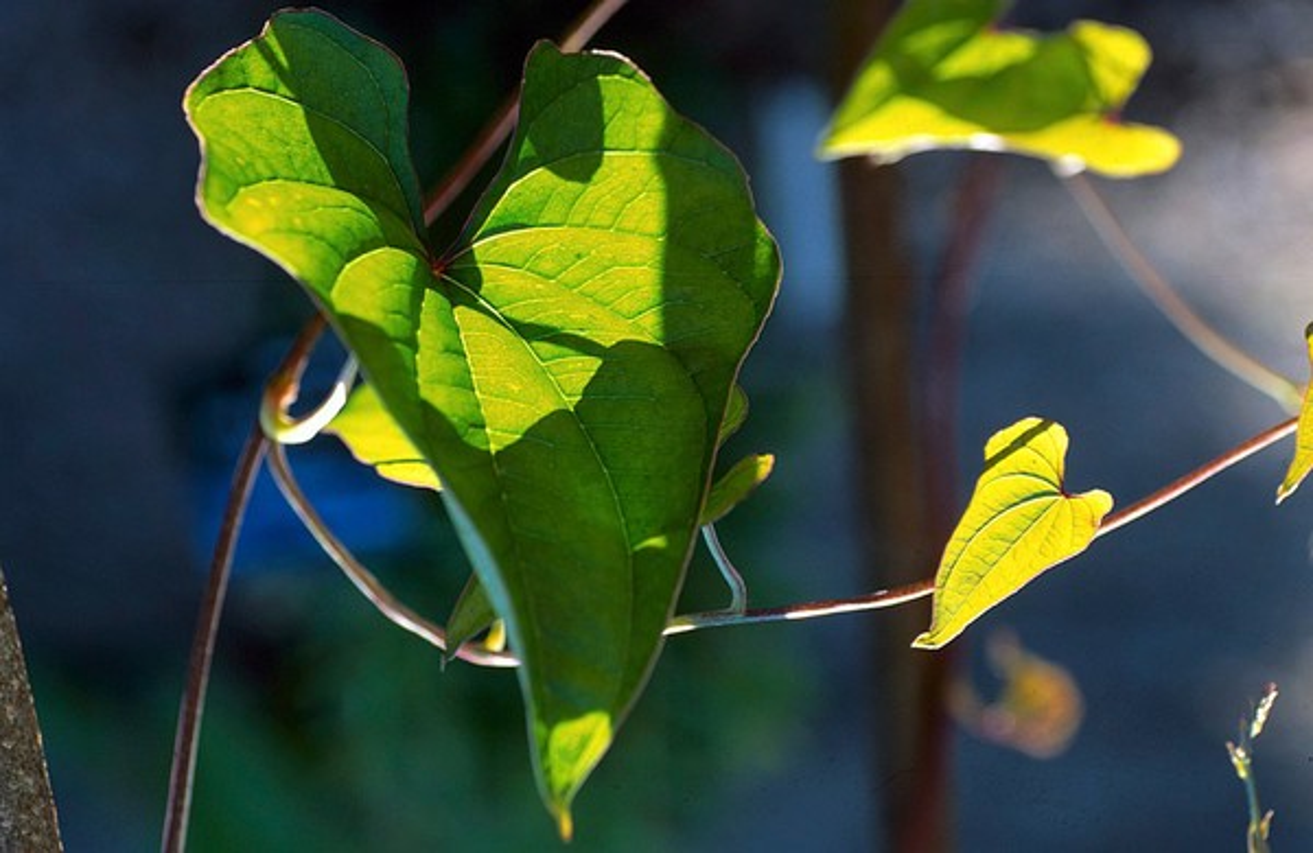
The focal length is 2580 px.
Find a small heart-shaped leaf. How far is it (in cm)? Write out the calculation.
Location: (1012, 528)
Edges: (933, 648), (1066, 436)
Size in the image = √((1066 - 933)² + (648 - 436)²) = 250 px
Actual size ≈ 2.8 cm
Distance = focal length × actual size / size in the image = 2580 × 2.8 / 250 = 28.9 cm
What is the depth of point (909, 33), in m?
0.28
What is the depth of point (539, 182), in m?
0.26
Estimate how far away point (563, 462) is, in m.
0.23
